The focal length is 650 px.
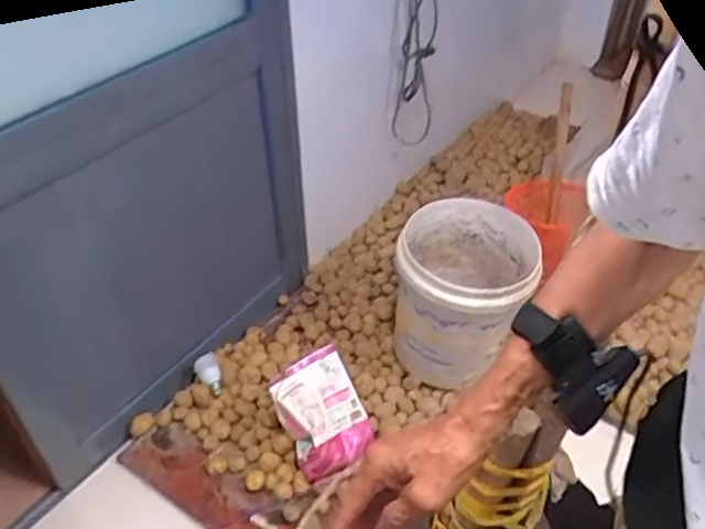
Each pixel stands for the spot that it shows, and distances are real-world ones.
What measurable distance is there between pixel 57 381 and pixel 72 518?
0.980 ft

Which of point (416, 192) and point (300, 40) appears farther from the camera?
point (416, 192)

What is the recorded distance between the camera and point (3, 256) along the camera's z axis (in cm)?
109.5

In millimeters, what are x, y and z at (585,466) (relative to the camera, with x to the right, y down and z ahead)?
(466, 404, 1303)

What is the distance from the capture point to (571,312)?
0.438 metres

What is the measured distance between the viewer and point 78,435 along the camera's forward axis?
1560 mm

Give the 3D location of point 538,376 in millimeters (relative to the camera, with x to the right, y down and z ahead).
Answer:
(127, 77, 447)

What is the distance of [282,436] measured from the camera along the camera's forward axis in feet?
4.613

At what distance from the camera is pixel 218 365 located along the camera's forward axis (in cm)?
152.6

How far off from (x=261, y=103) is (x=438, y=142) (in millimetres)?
861

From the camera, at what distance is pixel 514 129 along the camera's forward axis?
2191 mm

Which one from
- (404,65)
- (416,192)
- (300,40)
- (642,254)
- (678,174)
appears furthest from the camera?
(416,192)

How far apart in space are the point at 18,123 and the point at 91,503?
0.809 m

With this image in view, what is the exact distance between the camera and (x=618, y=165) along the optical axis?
0.352 metres

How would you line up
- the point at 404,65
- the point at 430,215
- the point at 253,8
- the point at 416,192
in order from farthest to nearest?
the point at 416,192 → the point at 404,65 → the point at 430,215 → the point at 253,8

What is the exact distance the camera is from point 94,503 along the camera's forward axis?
4.488 feet

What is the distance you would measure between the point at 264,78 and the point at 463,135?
1.010 m

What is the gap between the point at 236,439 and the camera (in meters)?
1.434

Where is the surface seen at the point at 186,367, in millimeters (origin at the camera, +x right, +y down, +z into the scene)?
(-406, 252, 1595)

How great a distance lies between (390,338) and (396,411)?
215mm

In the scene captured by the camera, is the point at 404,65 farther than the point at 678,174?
Yes

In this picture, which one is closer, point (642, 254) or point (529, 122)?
point (642, 254)

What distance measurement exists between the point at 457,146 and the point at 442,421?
5.675 feet
